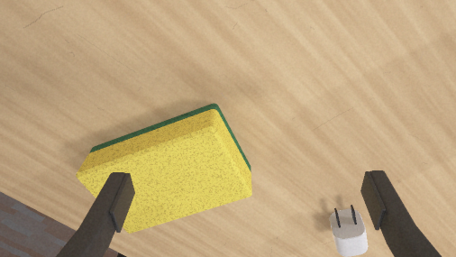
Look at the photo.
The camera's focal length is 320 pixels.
Prompt: From the wrist camera's point of view, how high or low is the plug relative to the gripper's aim? Tell me briefly.
Response: About 109 millimetres down.

Prompt: How far should the end effector advance along its axis to be level with the spot at <161, 105>? Tell me briefly.
Response: 73 millimetres forward.

Prompt: To get my fingers lined up with the spot at <161, 105>, which way and how far do I move sideways? Tell me briefly.
Response: Maybe 57 millimetres to the left.

Prompt: To center the gripper on the sponge, go left or right? Tell me briefly.
Response: Should be left.

